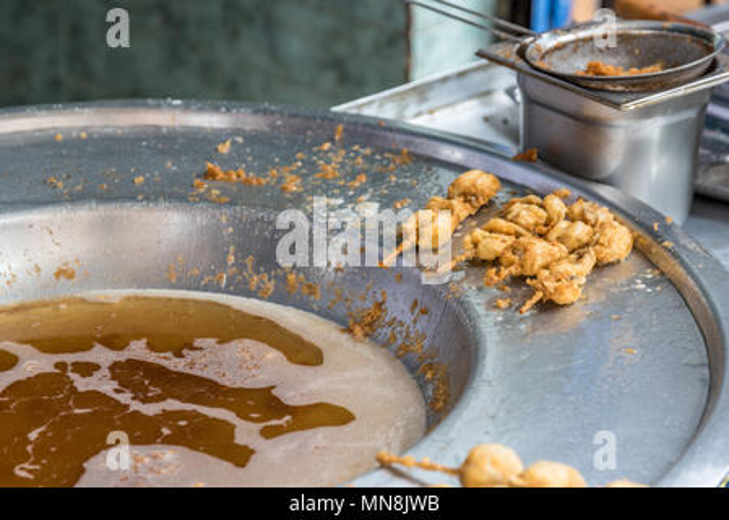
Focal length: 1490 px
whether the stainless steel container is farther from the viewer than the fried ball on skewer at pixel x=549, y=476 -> yes
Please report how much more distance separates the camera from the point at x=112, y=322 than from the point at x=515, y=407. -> ~236mm
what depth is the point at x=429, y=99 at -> ~1422mm
